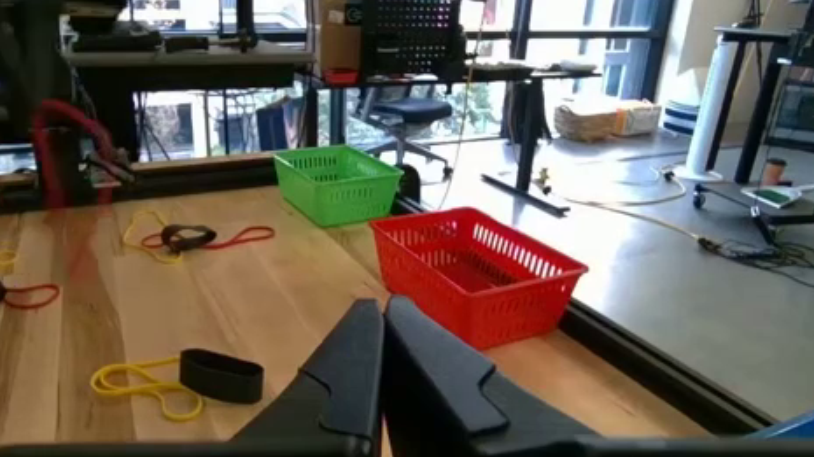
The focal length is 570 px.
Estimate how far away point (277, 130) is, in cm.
351.9
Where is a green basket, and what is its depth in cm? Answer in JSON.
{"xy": [340, 182], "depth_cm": 61.6}
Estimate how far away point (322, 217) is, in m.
0.632
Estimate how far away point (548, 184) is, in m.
3.560
